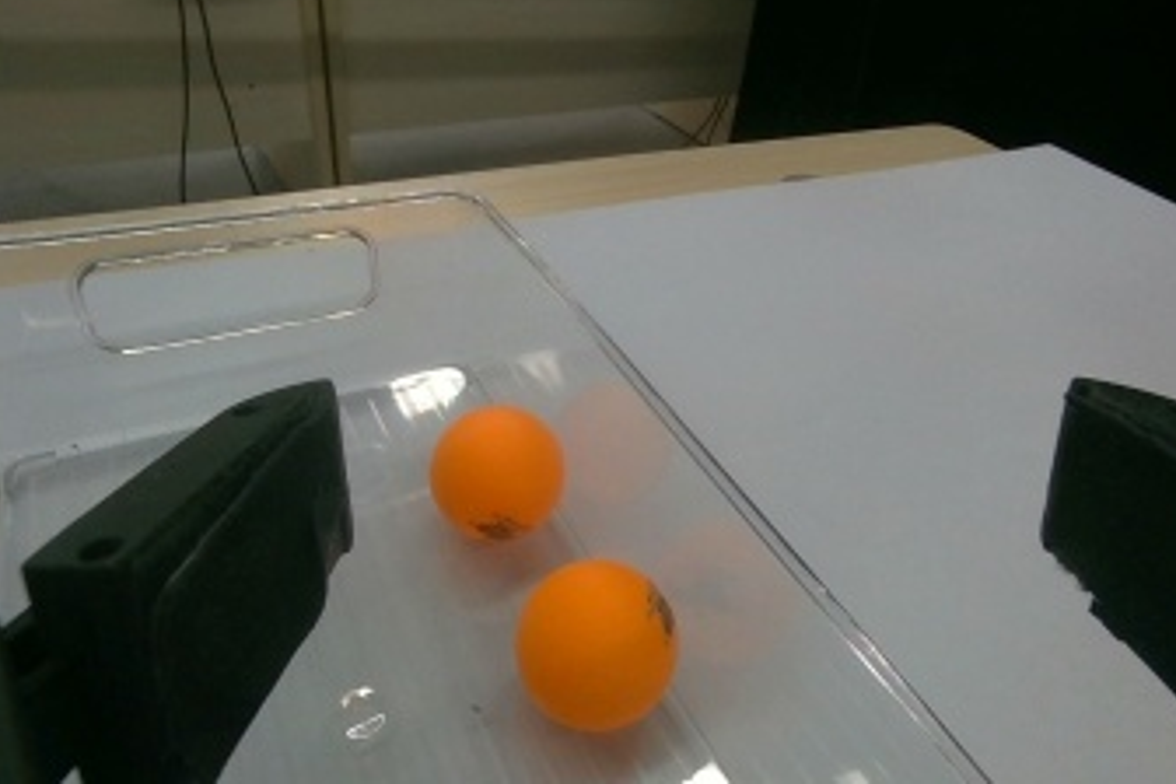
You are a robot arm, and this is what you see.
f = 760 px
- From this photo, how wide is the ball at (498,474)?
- 0.039 meters
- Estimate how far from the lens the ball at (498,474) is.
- 0.215 meters
